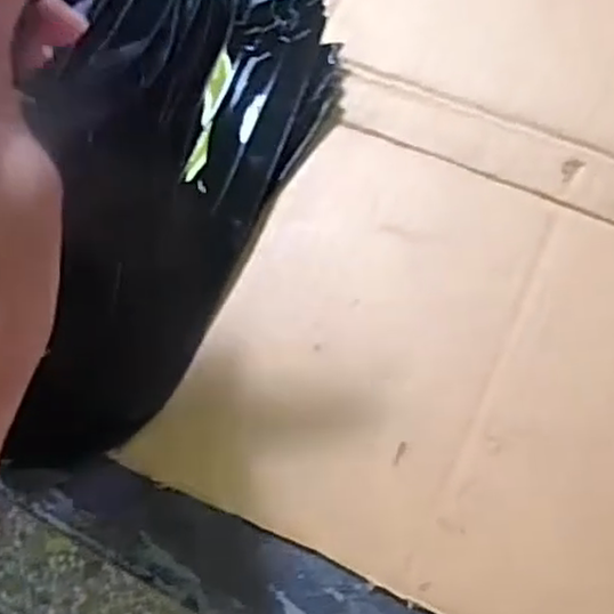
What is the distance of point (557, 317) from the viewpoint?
0.997 ft

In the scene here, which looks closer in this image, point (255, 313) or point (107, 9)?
point (255, 313)

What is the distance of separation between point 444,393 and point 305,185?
0.104 meters

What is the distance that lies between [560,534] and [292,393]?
0.113 meters

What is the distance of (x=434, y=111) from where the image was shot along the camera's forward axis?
334mm

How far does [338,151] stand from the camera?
0.334 metres

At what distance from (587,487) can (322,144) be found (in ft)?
0.571

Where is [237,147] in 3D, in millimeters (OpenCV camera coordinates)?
(-28, -66, 330)

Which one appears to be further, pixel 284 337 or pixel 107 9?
pixel 107 9

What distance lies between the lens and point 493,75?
0.339 m

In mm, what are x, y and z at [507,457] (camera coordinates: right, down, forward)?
(76, 57, 294)

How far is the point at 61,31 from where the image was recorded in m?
0.220

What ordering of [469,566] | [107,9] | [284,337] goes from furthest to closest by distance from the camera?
[107,9] > [284,337] > [469,566]

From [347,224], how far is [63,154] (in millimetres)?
117

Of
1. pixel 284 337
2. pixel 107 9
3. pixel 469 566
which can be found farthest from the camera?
pixel 107 9

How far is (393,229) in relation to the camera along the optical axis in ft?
1.060

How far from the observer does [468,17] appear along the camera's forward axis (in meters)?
0.349

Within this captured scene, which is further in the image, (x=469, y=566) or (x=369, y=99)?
(x=369, y=99)

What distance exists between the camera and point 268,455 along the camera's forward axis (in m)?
0.306

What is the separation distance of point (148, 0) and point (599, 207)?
21.6 centimetres

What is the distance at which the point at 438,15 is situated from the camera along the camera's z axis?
0.351m

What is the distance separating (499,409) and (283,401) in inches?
3.27

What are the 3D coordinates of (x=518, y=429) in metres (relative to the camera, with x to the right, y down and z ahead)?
(0.081, 0.047, 0.296)
